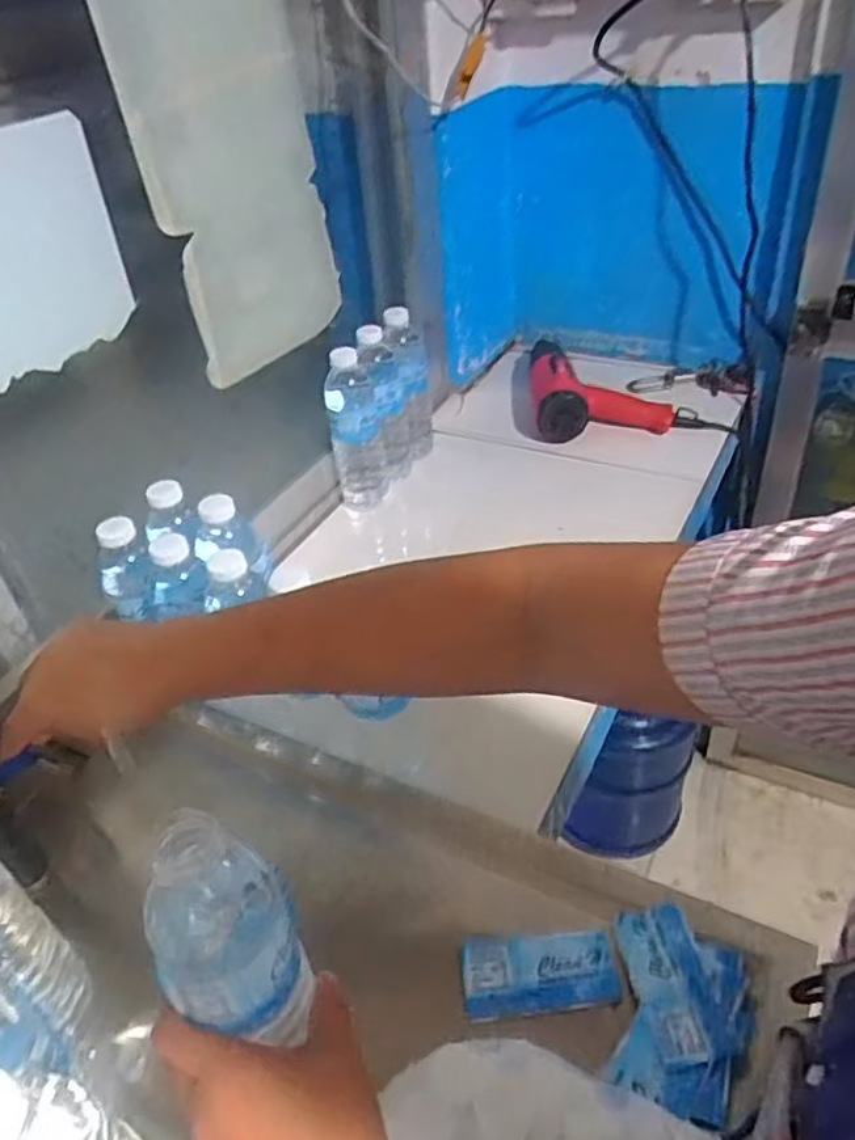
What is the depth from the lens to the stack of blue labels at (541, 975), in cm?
53.6
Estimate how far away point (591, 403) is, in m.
1.08
